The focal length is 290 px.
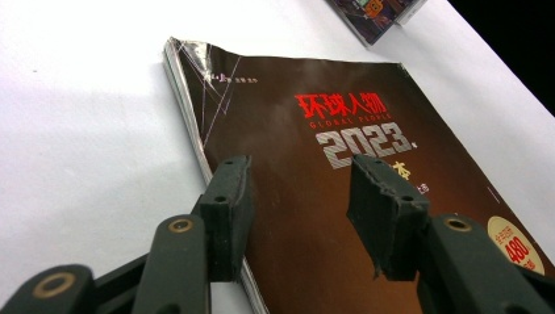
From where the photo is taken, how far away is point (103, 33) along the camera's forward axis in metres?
0.138

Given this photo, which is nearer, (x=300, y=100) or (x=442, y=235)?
(x=442, y=235)

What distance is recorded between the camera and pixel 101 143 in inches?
4.30

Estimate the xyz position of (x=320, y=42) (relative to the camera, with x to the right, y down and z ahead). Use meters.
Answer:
(0.034, -0.092, 0.228)

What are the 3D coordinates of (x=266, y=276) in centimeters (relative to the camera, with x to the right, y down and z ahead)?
(-0.4, 4.4, 10.4)

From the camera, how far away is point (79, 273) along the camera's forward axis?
0.170 ft

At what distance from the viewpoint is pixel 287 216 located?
12.3 centimetres

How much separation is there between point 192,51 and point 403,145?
143mm

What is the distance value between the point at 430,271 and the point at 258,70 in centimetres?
13.4

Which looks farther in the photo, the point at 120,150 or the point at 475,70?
the point at 475,70

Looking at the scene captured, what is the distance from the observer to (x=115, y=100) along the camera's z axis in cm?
12.2

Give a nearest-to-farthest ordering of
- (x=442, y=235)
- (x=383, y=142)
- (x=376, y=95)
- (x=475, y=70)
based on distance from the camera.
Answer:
(x=442, y=235)
(x=383, y=142)
(x=376, y=95)
(x=475, y=70)

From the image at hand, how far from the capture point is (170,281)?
0.050 meters

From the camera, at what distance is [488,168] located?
0.241 metres

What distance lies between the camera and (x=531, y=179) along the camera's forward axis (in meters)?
0.272

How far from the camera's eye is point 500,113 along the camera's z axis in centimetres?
33.0

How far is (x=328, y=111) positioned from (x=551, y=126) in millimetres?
419

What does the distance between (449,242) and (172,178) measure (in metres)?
0.096

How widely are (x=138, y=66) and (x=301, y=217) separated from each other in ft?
0.345

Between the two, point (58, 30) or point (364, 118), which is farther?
point (364, 118)

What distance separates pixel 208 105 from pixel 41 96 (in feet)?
0.207

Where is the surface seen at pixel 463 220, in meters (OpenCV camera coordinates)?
(0.044, 0.015, 0.067)

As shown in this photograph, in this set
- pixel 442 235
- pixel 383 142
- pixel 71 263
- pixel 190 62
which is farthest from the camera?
pixel 383 142
